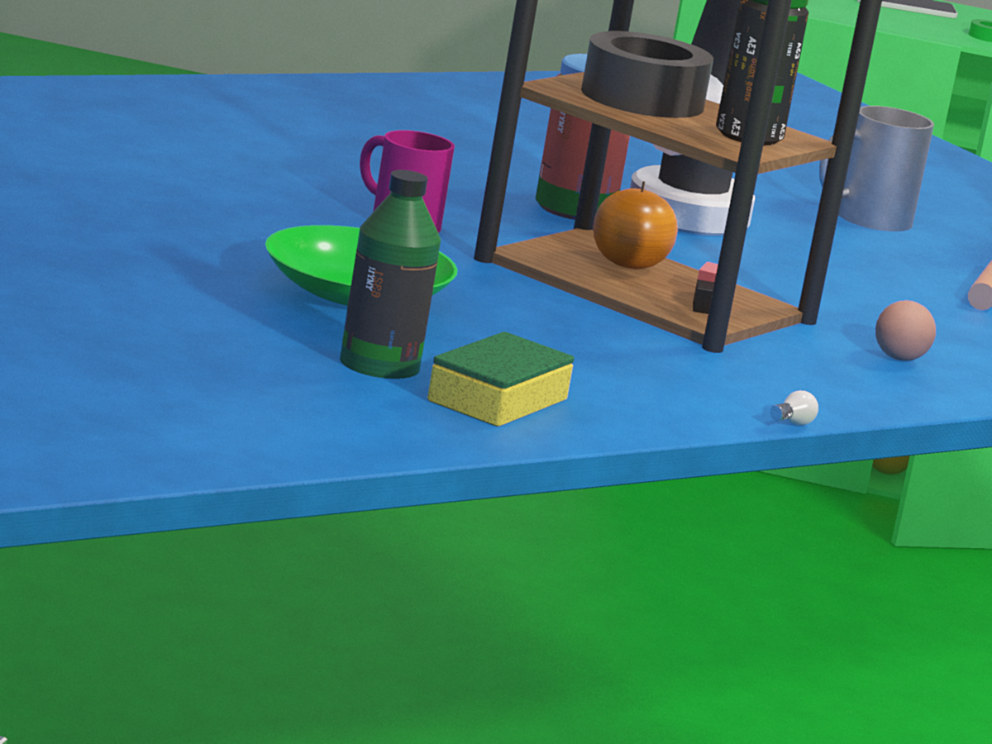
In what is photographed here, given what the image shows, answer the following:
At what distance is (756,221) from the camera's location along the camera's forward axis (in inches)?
127.00

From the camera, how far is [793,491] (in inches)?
182.15

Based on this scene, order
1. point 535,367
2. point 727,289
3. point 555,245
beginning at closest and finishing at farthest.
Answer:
point 535,367
point 727,289
point 555,245

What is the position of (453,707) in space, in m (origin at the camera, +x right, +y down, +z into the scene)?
(-0.050, 0.393, 3.766)

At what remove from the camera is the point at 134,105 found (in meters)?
3.259

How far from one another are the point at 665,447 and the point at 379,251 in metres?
0.278

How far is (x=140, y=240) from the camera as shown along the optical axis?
2.845 m

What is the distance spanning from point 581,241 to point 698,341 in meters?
0.242

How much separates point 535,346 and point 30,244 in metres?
0.475

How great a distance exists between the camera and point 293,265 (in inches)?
110.67

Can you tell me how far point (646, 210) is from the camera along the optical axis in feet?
9.619

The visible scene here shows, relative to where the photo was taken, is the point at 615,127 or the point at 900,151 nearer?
the point at 615,127

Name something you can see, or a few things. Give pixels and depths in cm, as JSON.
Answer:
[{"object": "sponge", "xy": [500, 379], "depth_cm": 253.6}]

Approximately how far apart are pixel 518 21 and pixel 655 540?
1598 mm

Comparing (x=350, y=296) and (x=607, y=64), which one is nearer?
(x=350, y=296)

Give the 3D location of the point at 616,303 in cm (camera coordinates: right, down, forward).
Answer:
(10.8, -6.1, 287.2)

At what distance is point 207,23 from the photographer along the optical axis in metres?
6.265

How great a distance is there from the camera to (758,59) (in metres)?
2.727
